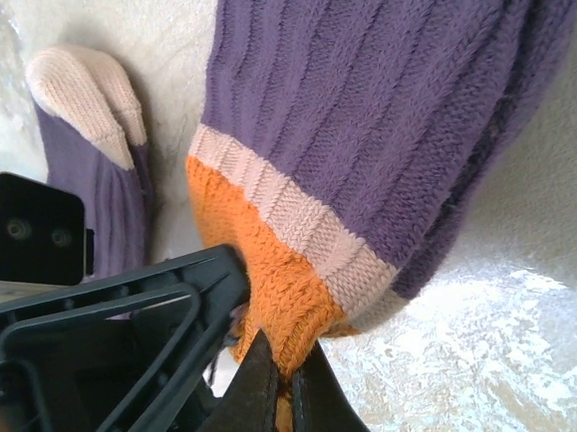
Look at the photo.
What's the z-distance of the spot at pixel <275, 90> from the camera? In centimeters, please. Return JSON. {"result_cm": 10}
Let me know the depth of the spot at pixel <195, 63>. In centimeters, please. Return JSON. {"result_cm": 13}
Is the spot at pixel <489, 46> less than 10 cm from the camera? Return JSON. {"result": true}
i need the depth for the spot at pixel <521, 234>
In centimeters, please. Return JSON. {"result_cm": 9}
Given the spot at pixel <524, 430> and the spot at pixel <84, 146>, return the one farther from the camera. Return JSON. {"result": "spot at pixel <84, 146>"}
